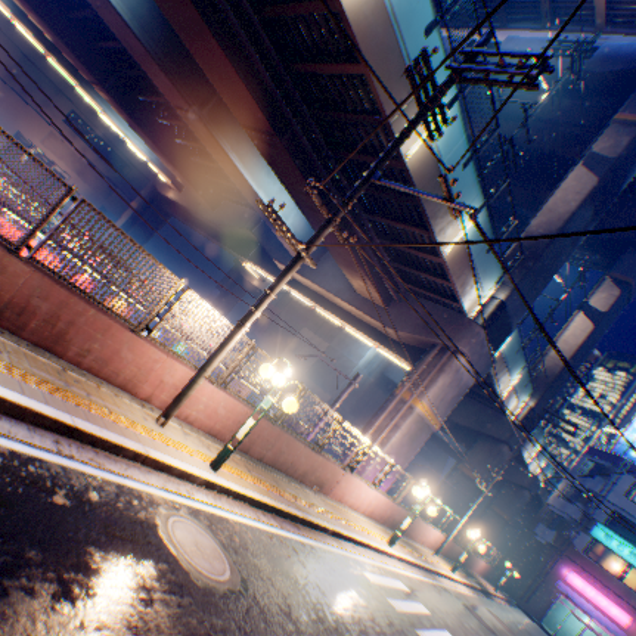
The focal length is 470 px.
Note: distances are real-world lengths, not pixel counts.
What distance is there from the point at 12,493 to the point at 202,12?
12.3m

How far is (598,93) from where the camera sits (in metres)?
26.4

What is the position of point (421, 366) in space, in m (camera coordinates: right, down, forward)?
(4.49, 2.14, 22.05)

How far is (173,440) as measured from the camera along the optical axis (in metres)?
8.24

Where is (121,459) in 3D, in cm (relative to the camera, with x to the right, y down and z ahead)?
(-277, 198, 639)

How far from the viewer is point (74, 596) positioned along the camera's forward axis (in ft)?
11.8

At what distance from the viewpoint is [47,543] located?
3.86m

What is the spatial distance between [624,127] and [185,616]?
27617 mm

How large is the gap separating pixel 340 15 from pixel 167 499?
10.8m

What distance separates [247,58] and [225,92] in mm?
1875

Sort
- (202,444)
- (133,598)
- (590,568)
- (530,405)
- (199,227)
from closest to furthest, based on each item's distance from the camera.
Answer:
(133,598)
(202,444)
(530,405)
(199,227)
(590,568)

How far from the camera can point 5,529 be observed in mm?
3598

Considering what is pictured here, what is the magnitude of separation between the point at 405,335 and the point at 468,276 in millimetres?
4287

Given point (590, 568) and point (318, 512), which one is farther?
point (590, 568)

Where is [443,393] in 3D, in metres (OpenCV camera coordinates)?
(5.49, 3.34, 22.30)

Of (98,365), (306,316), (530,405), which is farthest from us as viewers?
(306,316)

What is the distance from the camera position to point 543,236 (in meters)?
4.65

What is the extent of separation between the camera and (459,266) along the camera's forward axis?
1959 centimetres

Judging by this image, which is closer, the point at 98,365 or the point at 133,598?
the point at 133,598

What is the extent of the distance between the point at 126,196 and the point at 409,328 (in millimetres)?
40033

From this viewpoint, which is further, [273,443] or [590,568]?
[590,568]

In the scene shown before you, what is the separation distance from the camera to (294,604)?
689cm

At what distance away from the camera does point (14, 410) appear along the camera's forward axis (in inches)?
198
